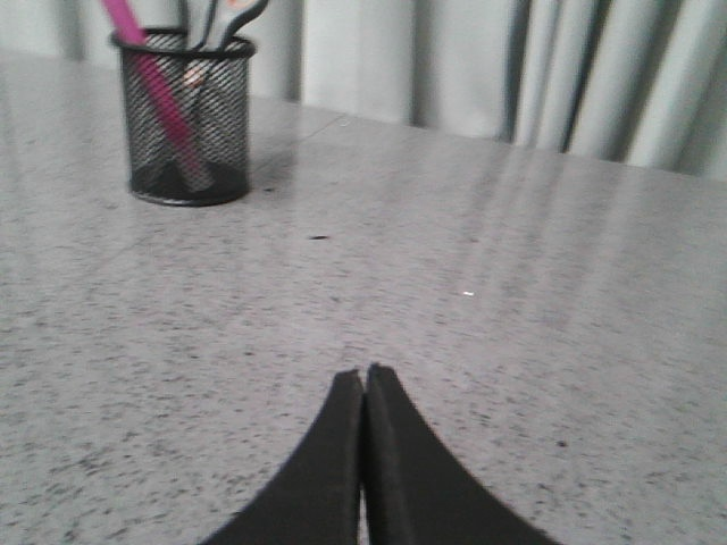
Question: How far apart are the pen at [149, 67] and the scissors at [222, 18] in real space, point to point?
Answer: About 7.0 cm apart.

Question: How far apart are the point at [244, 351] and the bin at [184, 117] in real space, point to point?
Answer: About 18.0 cm apart.

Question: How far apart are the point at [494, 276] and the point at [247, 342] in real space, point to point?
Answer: About 15.3 cm apart.

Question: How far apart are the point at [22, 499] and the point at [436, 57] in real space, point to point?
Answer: About 56.4 cm apart.

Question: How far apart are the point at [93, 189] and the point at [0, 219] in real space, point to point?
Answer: About 6.2 cm apart.

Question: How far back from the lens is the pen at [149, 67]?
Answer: The pen at [149, 67] sits about 33.2 cm away.

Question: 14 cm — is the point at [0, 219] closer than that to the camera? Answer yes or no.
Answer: no

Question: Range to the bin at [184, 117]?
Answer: It's 35.1 cm away.

